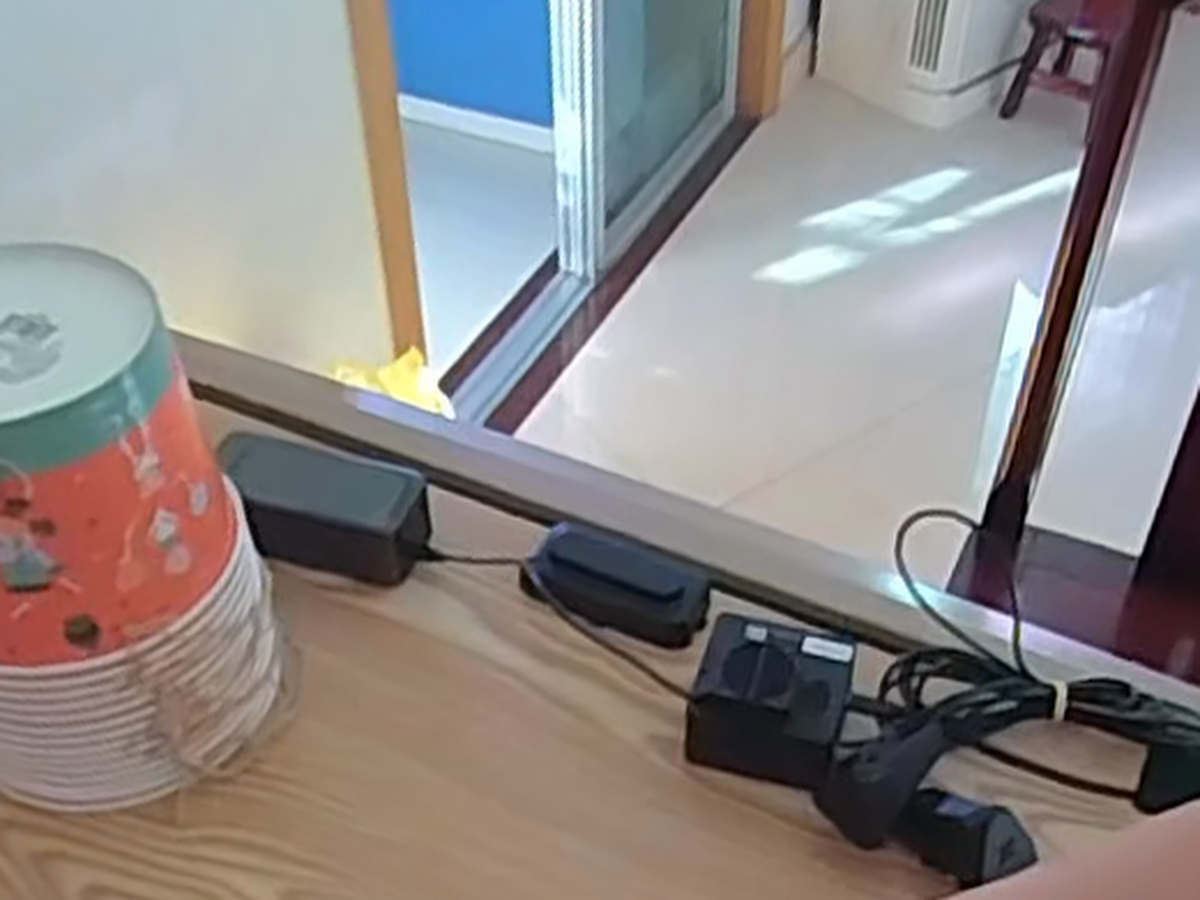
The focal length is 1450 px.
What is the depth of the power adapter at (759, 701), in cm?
75.5
